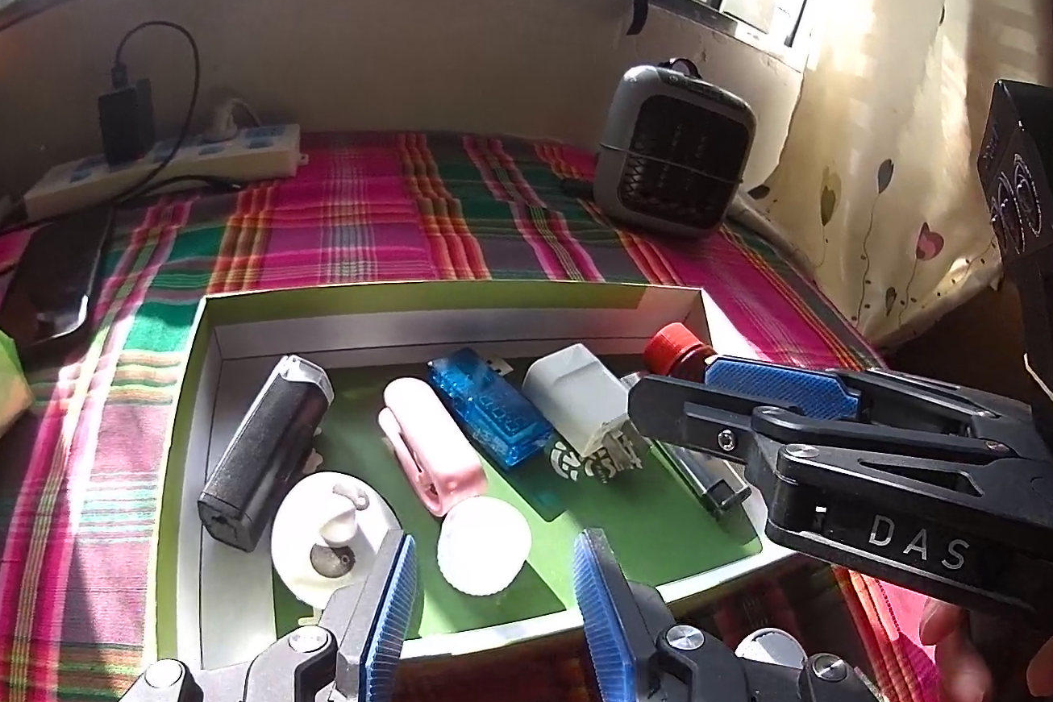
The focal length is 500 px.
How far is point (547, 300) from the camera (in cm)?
22.2
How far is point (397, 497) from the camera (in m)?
0.17
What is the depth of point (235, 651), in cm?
12.3
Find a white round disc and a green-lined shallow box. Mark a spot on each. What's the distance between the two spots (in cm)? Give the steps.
White round disc: pixel (485, 542), depth ~ 14.8 cm
Green-lined shallow box: pixel (221, 604), depth ~ 13.1 cm
Difference in the image plane ~ 8.5 cm
Depth difference = 14.8 - 13.1 = 1.7 cm
Distance = sqrt(difference in the image plane**2 + depth difference**2) = sqrt(8.5**2 + 1.7**2) = 8.7 cm
